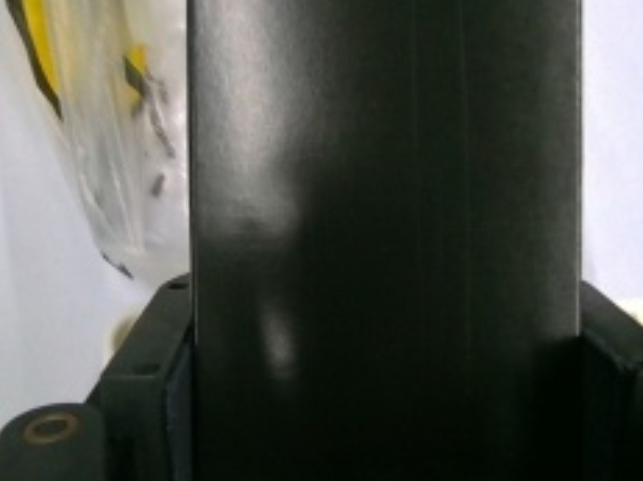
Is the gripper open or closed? Open, around a black object
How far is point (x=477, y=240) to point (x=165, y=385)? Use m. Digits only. 0.042
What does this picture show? A smooth, shiny black box-like object sits between two dark gripper fingers, with a clear plastic bag containing something yellow and black on the white surface to the left.
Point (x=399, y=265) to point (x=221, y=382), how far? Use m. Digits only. 0.027
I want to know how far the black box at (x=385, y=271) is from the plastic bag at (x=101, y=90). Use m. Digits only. 0.145
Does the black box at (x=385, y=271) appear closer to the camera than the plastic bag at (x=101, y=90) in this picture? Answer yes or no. yes
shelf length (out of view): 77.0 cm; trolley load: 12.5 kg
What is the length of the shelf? 77.0 cm
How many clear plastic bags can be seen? There is one clear plastic bag.
